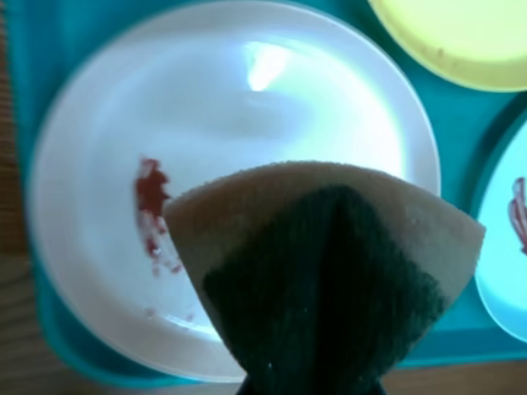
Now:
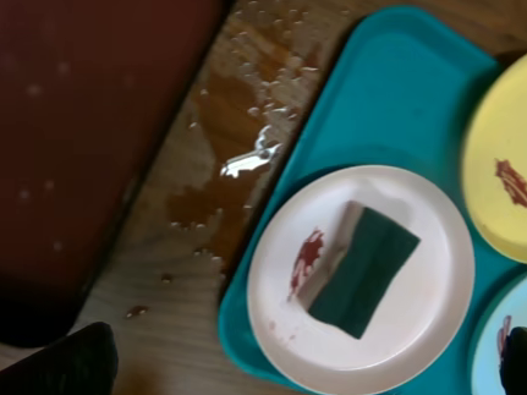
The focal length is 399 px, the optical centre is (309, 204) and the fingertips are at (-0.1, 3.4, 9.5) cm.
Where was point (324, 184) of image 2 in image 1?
[107, 64]
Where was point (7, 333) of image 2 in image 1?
out of view
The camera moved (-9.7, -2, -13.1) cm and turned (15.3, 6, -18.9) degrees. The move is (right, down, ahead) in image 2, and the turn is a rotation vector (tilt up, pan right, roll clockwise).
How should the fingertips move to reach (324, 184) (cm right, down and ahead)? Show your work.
Match in image 1: (107, 64)
Lens distortion: small
With the camera's turn undone = (107, 64) rotated by (-15.3, -6, 18.9) degrees = (109, 108)
Parallax in x = 109 - 324 = -215 px
Pixels from centre = 109 - 309 = -200 px
Depth = (focal length × move right - pixels from centre × move ahead) / parallax = (399 × (-9.7) - (-200) × (-13.1)) / (-215) = (-3870.3 - 2620) / (-215) = -6490.3 / (-215) = 30.2 cm
Right of the camera = (x - centre x) × depth / focal length = (324 - 309) × 30.2 / 399 = 1.1 cm
Down from the camera = (y - centre y) × depth / focal length = (184 - 204) × 30.2 / 399 = -1.5 cm
From the fingertips = (right, down, depth) - fingertips = (1.1, -1.5, 30.2) - (-0.1, 3.4, 9.5) = (1.2, -4.9, 20.7) cm
Is that point where the fingertips would close? no
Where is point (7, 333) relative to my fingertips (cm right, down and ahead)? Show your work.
Match in image 1: out of view, so can't triangulate
Depth by eye ≈ 23.7 cm
Right of the camera ≈ -18.2 cm
Down from the camera ≈ 7.8 cm
From the fingertips = (right, down, depth) - fingertips = (-18.2, 7.8, 23.7) - (-0.1, 3.4, 9.5) = (-18.1, 4.4, 14.2) cm
Is that point where the fingertips would close? no
